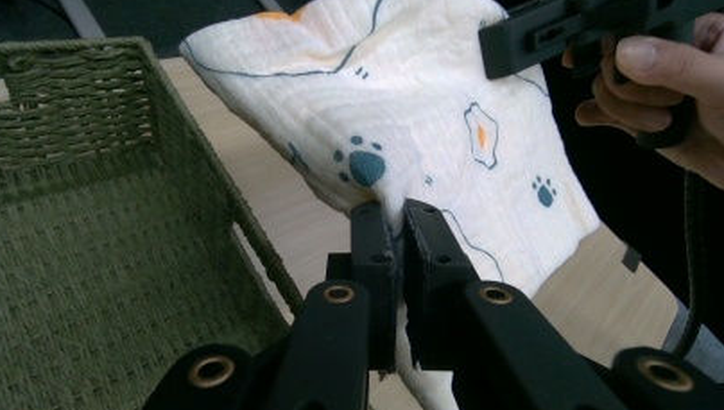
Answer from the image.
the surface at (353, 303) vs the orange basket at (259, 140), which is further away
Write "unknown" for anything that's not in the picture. unknown
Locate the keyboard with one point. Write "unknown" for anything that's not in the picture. unknown
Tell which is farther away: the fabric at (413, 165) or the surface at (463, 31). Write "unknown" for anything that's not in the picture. Depth comparison of the fabric at (413, 165) and the surface at (463, 31): the farther is the surface at (463, 31).
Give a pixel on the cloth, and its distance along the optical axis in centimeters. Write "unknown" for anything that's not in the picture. (427, 108), 17 centimetres
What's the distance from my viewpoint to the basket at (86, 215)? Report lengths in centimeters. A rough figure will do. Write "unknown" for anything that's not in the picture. The basket at (86, 215) lies at roughly 31 centimetres from the camera.
